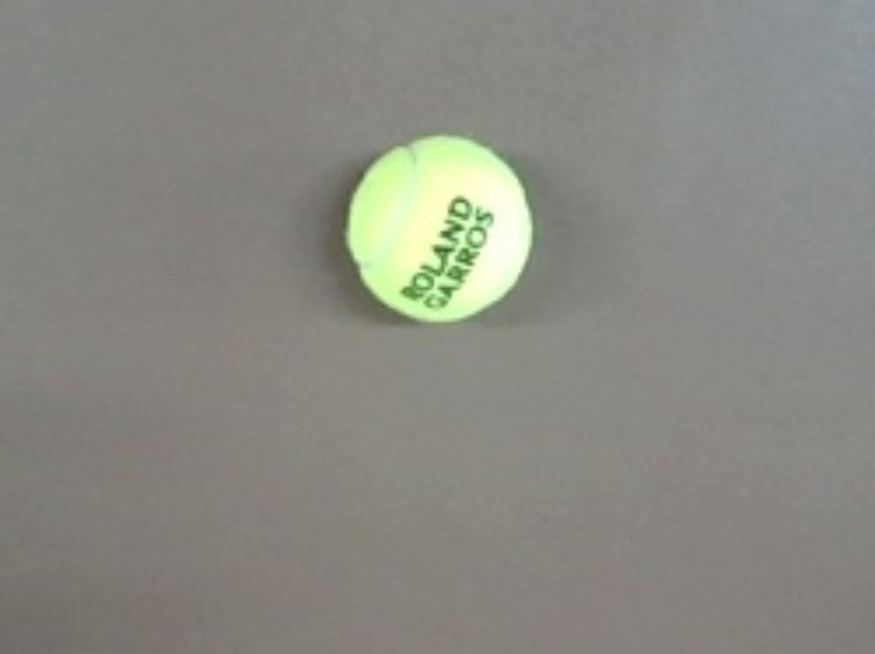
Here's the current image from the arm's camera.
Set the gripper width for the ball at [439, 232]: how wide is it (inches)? 2.8 inches
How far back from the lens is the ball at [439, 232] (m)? 0.483 meters
